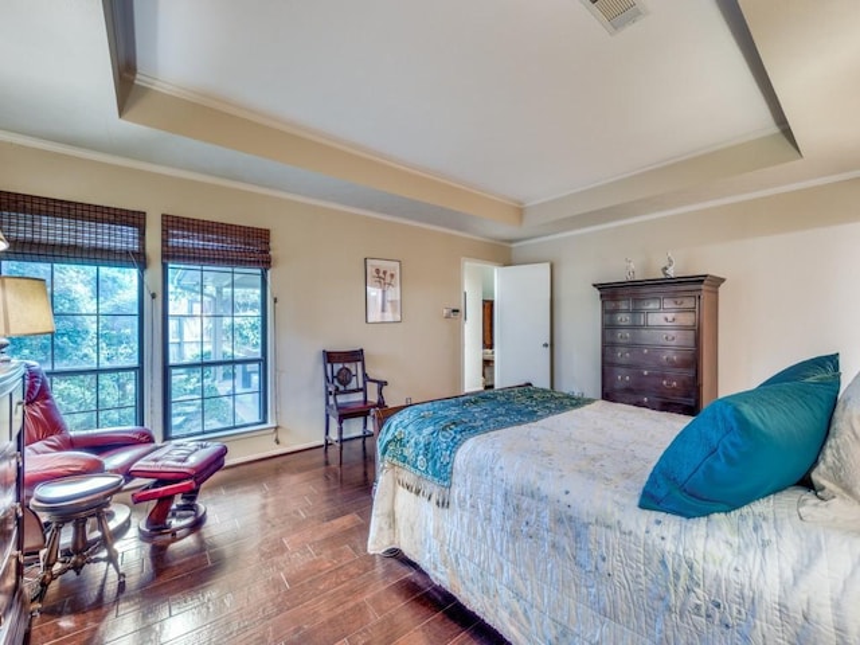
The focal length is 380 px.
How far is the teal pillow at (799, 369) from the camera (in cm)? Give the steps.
Edge pixels: (757, 386), (840, 372)
Actual span ≈ 34.0 cm
Apparent span = √((840 − 757)² + (386 − 372)²) = 84 px
Distance = focal length × actual span / apparent span = 380 × 34.0 / 84 = 153.8 cm
